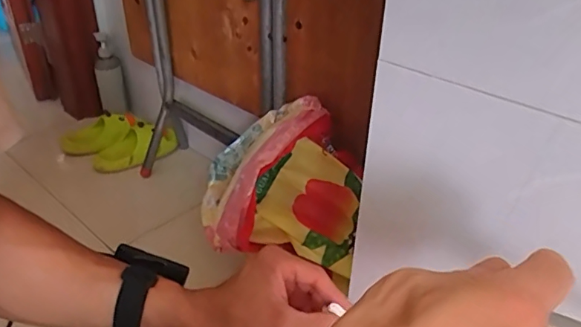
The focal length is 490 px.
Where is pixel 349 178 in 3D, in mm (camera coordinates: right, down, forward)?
(96, 25, 801)

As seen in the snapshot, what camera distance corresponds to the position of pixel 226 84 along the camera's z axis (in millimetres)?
1026

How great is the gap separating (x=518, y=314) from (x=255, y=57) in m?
0.782

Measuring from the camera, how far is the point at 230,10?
92.4cm

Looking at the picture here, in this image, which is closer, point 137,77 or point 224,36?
point 224,36

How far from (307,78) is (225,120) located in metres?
0.395

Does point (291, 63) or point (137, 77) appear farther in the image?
point (137, 77)

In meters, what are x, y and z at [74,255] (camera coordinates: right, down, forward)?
(-0.172, 0.073, 0.393)

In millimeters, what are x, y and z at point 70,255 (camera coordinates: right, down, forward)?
(-175, 73, 392)

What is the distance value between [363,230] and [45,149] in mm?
1327

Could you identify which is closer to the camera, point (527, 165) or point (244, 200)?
point (527, 165)

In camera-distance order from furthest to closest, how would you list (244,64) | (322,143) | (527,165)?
(244,64)
(322,143)
(527,165)

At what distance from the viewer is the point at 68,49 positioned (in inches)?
53.41

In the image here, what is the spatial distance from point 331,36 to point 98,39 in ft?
2.780

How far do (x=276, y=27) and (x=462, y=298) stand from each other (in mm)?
697

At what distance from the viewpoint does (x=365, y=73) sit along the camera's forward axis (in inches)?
30.15

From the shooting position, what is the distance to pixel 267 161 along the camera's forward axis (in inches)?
28.92

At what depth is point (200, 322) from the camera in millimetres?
390

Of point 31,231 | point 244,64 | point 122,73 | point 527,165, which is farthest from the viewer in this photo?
point 122,73

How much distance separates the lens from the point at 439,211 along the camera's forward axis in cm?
39.4

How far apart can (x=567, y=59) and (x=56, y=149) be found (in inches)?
58.97

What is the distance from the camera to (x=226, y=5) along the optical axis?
36.48 inches

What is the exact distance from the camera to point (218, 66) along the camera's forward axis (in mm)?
1027
